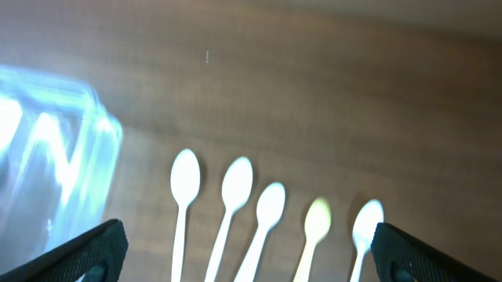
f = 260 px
If the gripper moves 5 inches in the direction it points, is it still short of the yellow spoon, or not? (Y/N)
Y

sideways move needed to align with the yellow spoon? [inches] No need to be exact. Write numbers in words.
right: four inches

